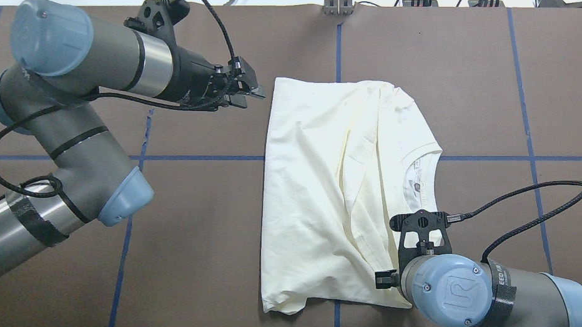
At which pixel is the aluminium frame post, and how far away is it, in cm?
(338, 0), 99.2 cm
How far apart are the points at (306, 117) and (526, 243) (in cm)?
49.8
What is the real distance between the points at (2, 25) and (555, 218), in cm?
130.3
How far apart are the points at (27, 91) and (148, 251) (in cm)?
39.2
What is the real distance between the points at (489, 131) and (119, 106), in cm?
79.2
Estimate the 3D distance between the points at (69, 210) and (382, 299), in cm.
49.9
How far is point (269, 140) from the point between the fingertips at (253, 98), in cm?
17.3
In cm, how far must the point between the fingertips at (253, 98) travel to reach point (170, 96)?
17.4
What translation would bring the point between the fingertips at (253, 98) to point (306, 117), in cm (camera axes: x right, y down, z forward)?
7.2, -0.3, 16.7
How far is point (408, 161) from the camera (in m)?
0.892
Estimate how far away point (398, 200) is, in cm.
85.0
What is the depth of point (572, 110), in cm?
94.3
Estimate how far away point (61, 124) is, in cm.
51.5
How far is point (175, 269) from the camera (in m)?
0.815
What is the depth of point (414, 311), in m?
0.792
